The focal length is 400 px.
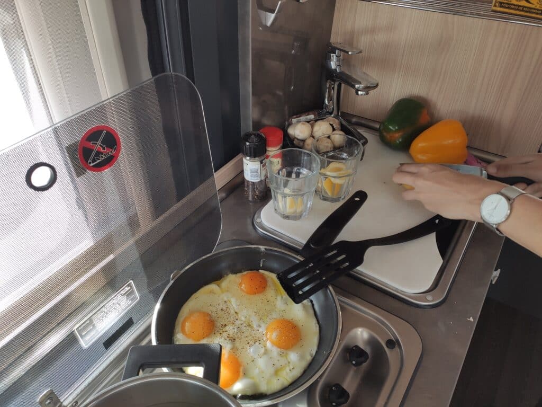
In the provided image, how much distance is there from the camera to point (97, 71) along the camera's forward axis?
0.65 metres

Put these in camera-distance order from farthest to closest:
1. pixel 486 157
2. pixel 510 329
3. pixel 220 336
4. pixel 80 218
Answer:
pixel 510 329, pixel 486 157, pixel 220 336, pixel 80 218

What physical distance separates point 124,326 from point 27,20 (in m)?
0.46

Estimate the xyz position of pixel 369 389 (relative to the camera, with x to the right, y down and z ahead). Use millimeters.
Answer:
(156, 294, 628)

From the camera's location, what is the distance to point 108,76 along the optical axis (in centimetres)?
66

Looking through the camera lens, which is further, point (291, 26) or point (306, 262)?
point (291, 26)

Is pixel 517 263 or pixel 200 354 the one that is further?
pixel 517 263

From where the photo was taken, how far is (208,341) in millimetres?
636

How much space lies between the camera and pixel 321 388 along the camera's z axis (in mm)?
617

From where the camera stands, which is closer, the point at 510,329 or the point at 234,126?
the point at 234,126

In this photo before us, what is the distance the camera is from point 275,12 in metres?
0.85

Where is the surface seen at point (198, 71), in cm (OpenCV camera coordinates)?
(-14, -26, 78)

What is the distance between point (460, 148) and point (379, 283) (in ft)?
1.48

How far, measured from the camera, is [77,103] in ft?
2.09

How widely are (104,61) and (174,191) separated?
0.24 meters

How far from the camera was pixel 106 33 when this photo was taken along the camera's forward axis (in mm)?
631

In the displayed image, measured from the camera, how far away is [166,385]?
1.33 ft

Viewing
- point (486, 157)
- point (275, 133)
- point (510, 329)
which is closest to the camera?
point (275, 133)

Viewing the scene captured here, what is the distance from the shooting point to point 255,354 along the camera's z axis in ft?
2.04

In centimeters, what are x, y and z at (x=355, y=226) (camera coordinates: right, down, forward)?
(18, 5, 86)

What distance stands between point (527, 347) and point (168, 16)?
140 cm

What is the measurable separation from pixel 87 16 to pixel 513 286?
4.31 feet

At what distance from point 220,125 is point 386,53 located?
1.73ft
